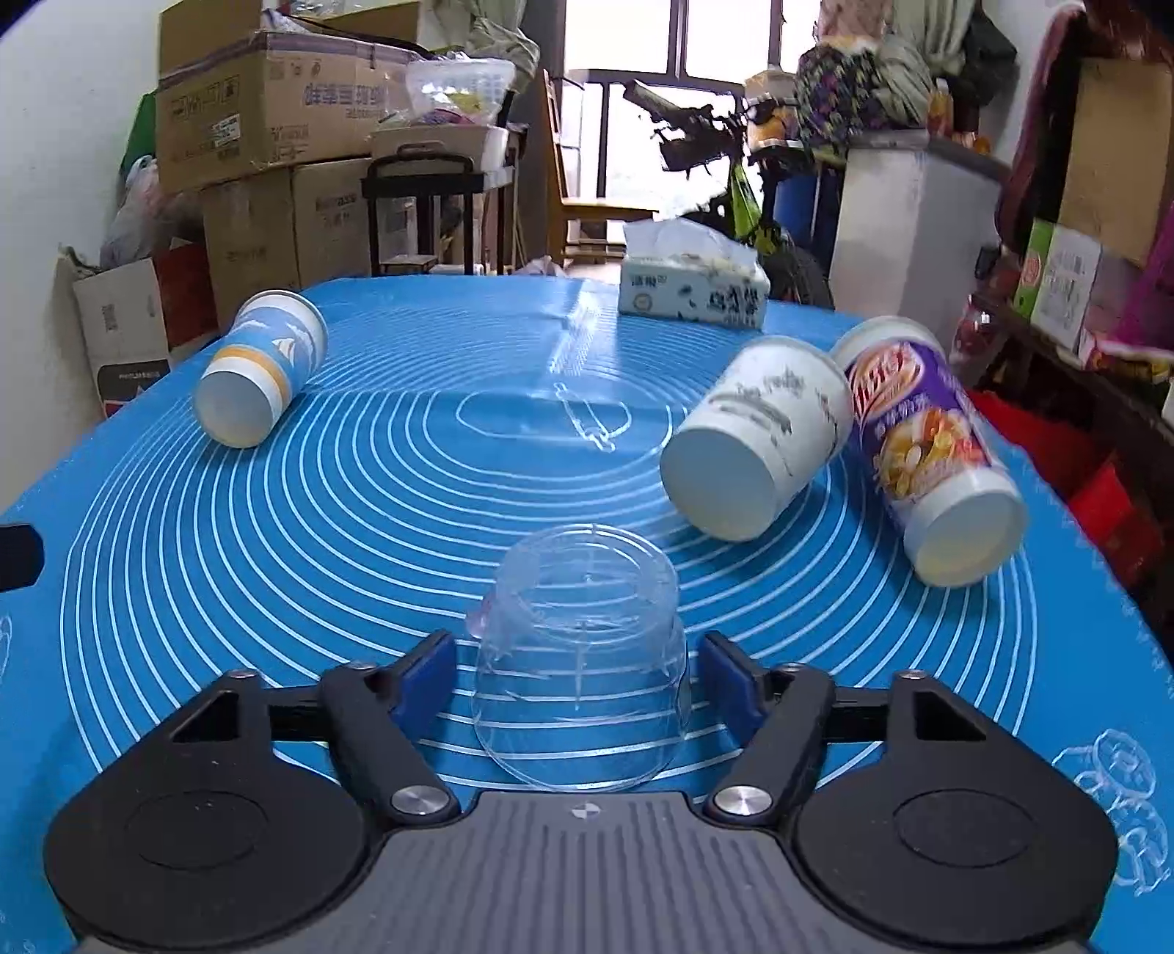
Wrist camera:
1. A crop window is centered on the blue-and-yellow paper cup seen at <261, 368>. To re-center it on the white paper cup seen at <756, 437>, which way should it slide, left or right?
right
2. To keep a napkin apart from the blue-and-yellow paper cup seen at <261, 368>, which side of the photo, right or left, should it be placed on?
right
